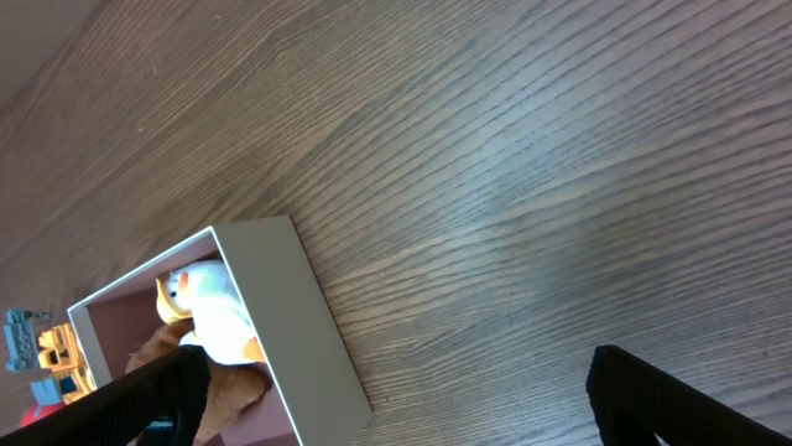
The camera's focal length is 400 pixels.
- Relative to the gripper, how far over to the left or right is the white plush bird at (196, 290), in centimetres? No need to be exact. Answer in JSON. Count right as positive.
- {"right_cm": -17}
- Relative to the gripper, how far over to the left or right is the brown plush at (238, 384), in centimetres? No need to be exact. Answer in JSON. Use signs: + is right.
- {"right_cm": -14}
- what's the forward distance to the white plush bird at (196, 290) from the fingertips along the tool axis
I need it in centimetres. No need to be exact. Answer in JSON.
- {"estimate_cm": 21}
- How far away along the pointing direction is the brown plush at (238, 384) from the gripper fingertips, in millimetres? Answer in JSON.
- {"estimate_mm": 195}
